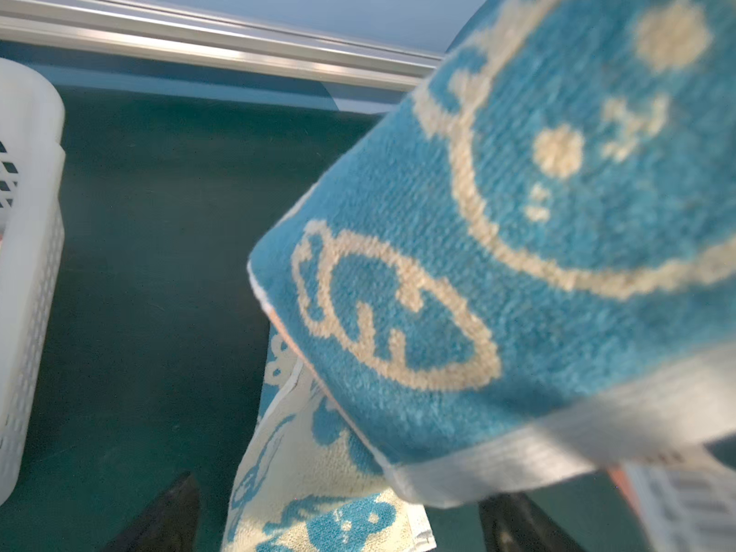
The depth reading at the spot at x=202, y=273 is 25.0 cm.
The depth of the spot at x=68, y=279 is 21.2 cm.
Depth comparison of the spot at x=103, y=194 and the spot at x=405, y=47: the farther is the spot at x=405, y=47.
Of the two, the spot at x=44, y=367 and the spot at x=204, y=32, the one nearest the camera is the spot at x=44, y=367.
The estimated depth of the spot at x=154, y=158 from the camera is 27.9 cm.
